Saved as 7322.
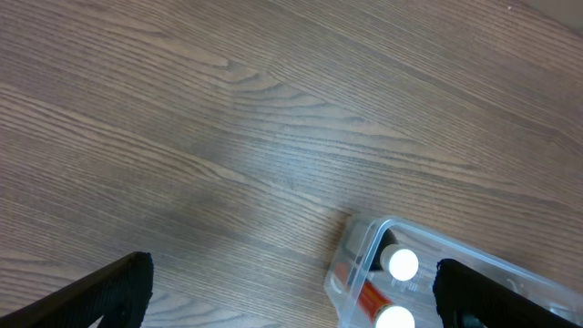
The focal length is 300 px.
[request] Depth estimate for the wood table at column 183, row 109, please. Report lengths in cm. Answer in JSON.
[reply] {"result_cm": 34.6}
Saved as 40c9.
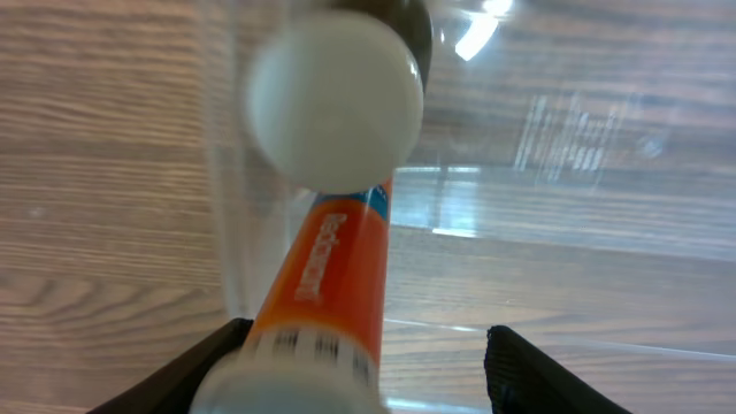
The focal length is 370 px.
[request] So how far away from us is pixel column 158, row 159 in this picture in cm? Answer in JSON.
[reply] {"result_cm": 19.1}
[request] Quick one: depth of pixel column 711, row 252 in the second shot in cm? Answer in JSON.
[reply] {"result_cm": 19.4}
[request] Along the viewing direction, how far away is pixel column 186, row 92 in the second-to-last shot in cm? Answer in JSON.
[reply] {"result_cm": 34.6}
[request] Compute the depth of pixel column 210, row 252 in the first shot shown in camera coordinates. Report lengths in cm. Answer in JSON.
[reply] {"result_cm": 35.2}
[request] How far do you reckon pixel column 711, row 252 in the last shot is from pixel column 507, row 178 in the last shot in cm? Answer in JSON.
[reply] {"result_cm": 11.9}
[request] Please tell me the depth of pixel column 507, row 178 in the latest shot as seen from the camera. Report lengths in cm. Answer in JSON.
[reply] {"result_cm": 18.3}
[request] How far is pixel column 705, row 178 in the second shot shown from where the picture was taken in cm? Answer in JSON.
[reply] {"result_cm": 17.7}
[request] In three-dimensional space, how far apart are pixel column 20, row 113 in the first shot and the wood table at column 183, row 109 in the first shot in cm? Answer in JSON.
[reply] {"result_cm": 16.8}
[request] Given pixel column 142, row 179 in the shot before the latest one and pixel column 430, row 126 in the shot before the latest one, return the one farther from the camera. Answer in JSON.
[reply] {"result": "pixel column 430, row 126 in the shot before the latest one"}
